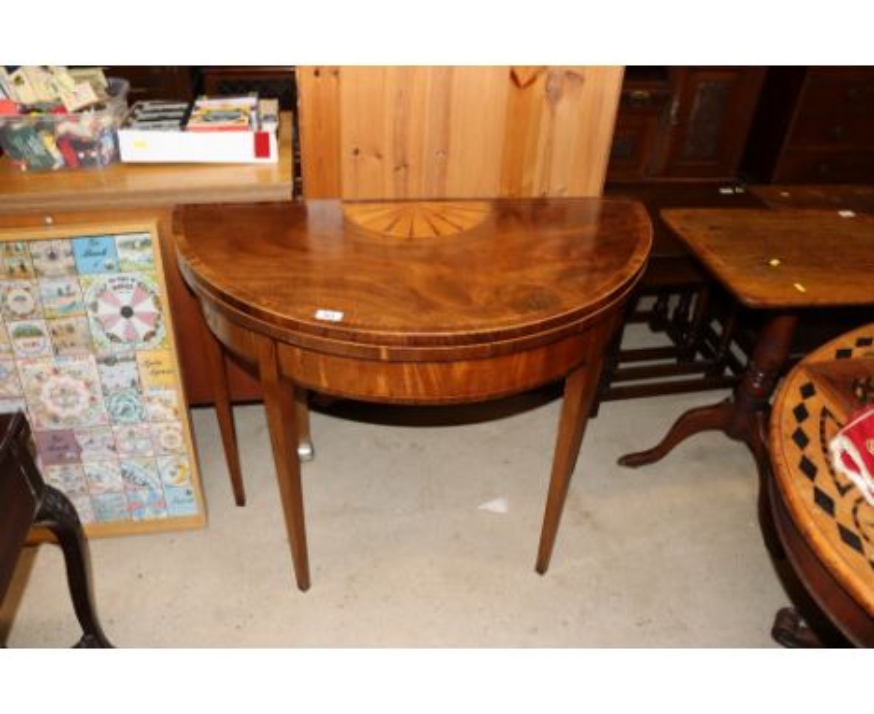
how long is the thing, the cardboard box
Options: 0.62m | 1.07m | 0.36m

0.36m

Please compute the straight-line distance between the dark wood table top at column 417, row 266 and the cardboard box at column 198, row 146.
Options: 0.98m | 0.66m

0.66m

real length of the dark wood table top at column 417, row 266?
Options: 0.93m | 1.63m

0.93m

